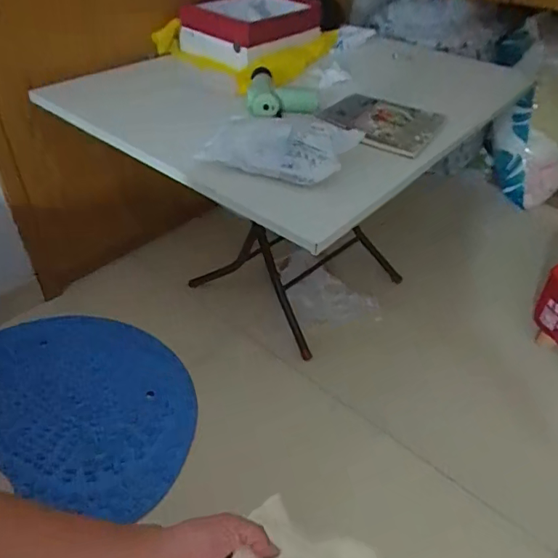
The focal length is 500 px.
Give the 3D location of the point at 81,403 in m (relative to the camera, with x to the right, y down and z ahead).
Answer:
(-0.447, 0.281, 1.123)

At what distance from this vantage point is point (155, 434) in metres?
1.065

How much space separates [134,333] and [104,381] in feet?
0.452

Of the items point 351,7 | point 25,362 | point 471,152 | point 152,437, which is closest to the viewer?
point 152,437

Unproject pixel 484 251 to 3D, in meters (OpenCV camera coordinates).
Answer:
(0.752, -0.100, 1.816)

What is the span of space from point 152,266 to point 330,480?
2.781ft

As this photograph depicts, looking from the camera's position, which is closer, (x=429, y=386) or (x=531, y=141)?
(x=429, y=386)

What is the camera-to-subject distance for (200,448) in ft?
5.000

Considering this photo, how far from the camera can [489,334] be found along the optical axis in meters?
1.542

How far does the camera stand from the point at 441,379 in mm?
1477

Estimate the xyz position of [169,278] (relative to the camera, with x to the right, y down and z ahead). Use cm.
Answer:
(-32.3, -0.1, 146.8)

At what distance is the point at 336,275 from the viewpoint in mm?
1392

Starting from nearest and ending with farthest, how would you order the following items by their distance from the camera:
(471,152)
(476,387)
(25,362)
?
(25,362)
(476,387)
(471,152)

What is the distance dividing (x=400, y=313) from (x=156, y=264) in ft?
2.427

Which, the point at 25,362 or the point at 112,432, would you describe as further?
the point at 25,362

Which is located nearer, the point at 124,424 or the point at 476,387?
the point at 124,424

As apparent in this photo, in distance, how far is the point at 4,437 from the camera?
1.044 m

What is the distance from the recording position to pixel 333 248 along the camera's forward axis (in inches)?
52.37

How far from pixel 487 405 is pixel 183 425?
83.9cm

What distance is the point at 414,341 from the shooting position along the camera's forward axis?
4.990 feet

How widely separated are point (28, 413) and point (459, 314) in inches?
48.16

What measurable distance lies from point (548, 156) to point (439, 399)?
3.106 feet

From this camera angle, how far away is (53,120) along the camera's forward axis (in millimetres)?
1009
